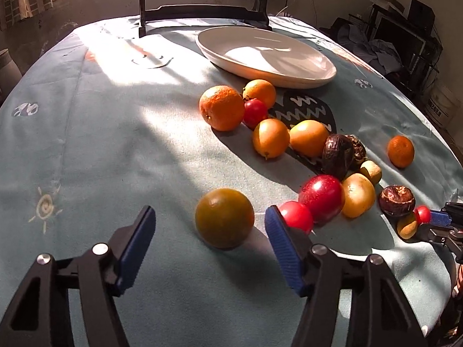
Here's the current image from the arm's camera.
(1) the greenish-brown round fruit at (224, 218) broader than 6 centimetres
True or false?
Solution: false
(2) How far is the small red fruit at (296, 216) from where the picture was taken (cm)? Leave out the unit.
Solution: 13.0
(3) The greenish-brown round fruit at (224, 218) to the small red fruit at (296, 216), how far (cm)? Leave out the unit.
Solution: 5.2
